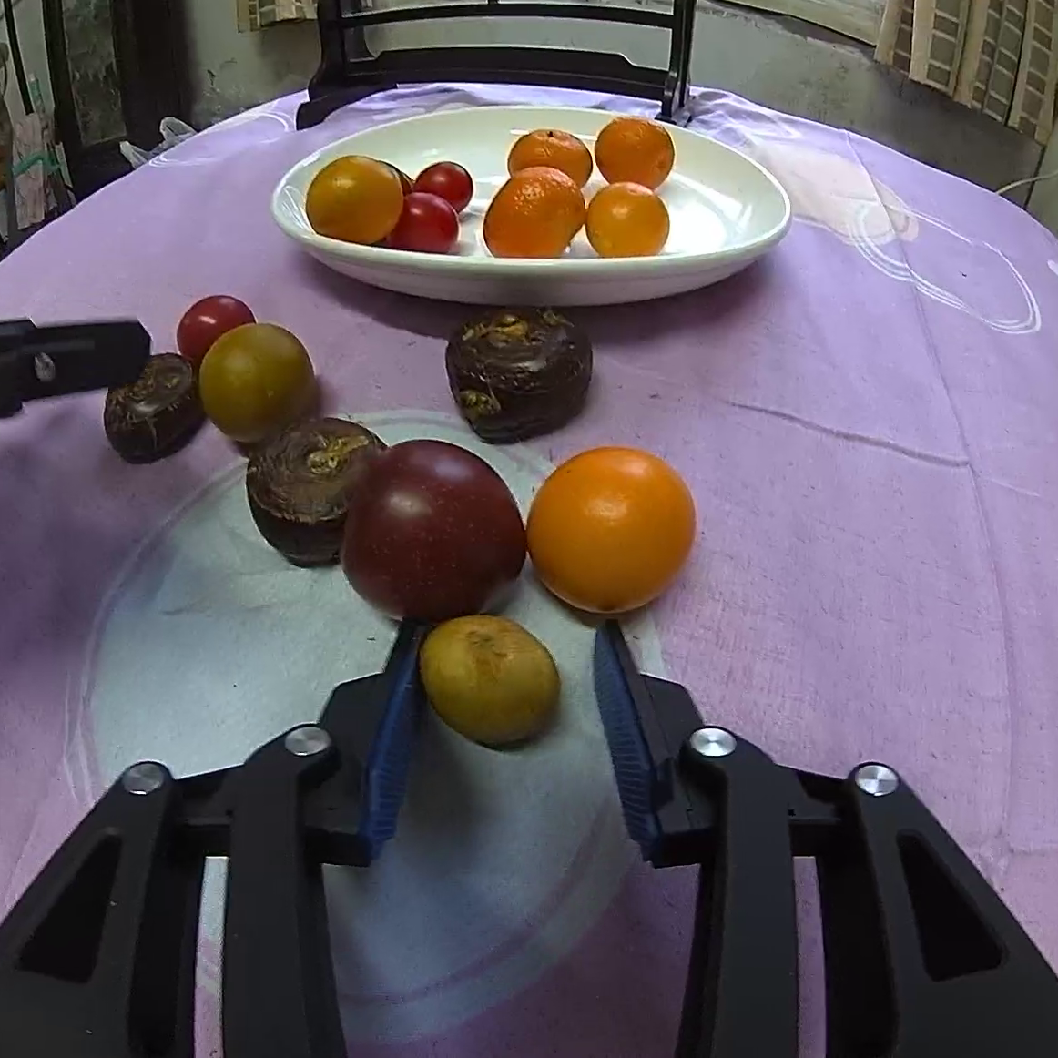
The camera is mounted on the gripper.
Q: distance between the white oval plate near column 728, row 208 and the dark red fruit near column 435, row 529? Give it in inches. 9.9 in
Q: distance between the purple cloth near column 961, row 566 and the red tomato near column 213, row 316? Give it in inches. 10.8 in
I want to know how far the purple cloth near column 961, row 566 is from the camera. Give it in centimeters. 13.6 cm
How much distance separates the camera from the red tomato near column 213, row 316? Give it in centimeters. 18.0 cm
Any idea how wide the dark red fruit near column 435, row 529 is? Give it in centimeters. 3.9 cm
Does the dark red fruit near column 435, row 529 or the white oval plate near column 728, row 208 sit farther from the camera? The white oval plate
